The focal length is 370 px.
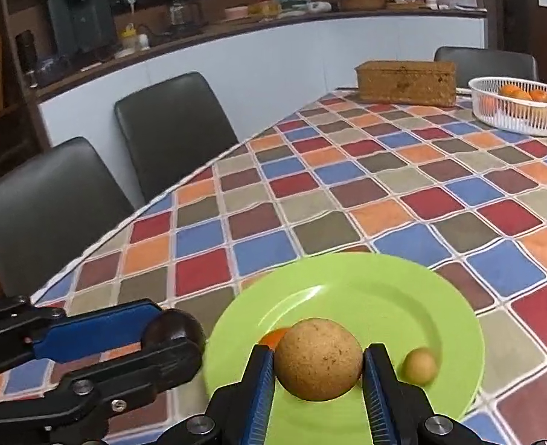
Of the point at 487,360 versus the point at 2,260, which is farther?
the point at 2,260

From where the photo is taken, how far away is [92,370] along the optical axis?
4.15 inches

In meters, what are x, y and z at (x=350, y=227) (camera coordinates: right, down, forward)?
(0.092, 0.005, 0.439)

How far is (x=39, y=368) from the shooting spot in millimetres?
330

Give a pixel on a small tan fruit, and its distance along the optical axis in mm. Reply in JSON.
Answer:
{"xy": [418, 366], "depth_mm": 231}

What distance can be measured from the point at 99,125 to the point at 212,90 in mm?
414

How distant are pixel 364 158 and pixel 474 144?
0.697 feet

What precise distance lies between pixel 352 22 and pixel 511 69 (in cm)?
105.1

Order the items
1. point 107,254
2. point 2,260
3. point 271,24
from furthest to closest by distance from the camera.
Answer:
point 271,24 > point 2,260 > point 107,254

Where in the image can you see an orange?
[276, 337]

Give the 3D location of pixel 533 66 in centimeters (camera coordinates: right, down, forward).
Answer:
(82.3, -54.0, 92.3)

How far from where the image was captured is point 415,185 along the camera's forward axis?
50.1cm

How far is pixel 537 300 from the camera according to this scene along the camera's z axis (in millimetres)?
277

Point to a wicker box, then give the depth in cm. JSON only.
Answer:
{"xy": [405, 82], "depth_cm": 84.1}

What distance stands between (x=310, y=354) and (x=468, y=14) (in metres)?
1.96

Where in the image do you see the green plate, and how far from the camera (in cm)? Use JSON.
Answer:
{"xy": [386, 298], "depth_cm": 31.8}

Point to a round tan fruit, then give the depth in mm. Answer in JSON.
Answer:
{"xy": [318, 367], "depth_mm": 103}

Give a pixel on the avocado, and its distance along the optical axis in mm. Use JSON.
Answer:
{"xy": [174, 327], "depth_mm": 142}

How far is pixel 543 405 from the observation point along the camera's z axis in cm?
19.3

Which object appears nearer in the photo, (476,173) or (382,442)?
(382,442)

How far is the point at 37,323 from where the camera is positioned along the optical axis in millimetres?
129

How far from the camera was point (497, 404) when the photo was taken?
0.684 ft

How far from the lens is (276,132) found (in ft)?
2.66
